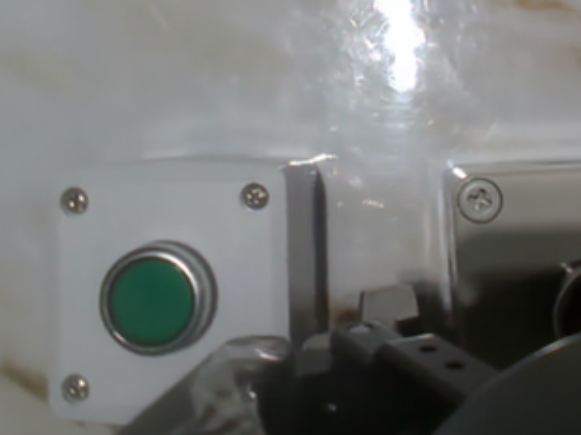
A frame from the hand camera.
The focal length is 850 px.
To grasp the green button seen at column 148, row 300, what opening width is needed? 0.024 m
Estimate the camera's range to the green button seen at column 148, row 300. 0.231 m
